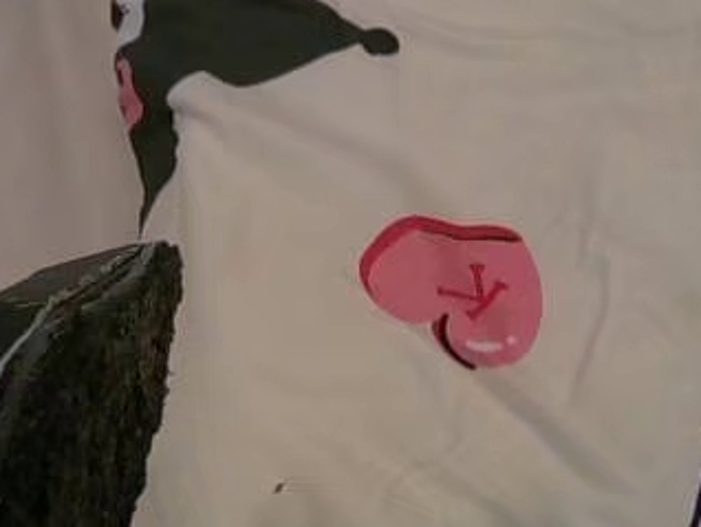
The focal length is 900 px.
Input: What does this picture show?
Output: It shows pale, slightly wrinkled cloth with a glossy pink heart design, a dark green printed shape near the top, and something dark at the lower left.
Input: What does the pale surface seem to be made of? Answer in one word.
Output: Fabric
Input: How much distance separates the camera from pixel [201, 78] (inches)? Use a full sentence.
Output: Pixel [201, 78] appears at a camera distance of 16.8 in.
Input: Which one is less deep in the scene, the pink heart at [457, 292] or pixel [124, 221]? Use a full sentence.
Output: Of the pink heart at [457, 292] and pixel [124, 221], the camera is closer to the pink heart at [457, 292].
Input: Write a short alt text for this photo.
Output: A pink heart with a letter on it is printed on pale cloth, with dark shapes to the left.
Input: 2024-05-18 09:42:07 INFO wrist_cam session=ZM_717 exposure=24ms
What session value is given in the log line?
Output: The session value is ZM_717.
